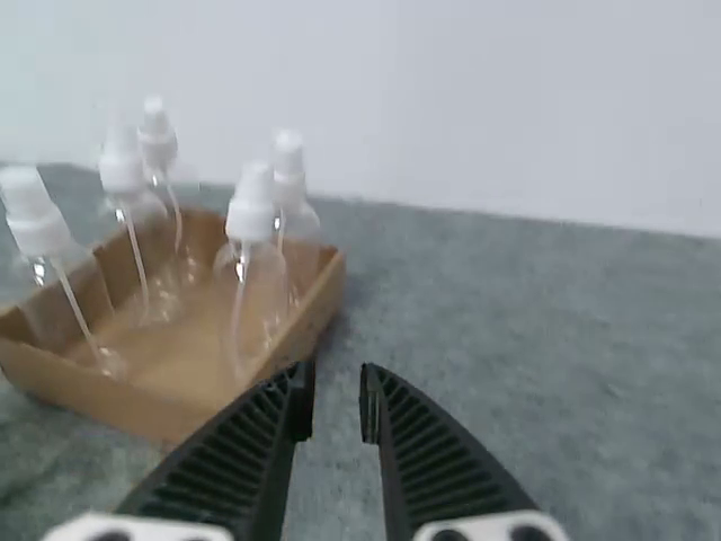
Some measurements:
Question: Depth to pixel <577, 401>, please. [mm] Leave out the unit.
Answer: 322

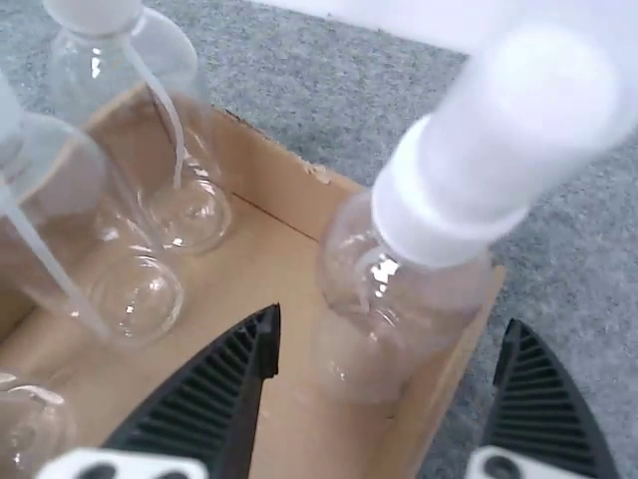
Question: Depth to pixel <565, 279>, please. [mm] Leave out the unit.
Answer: 206

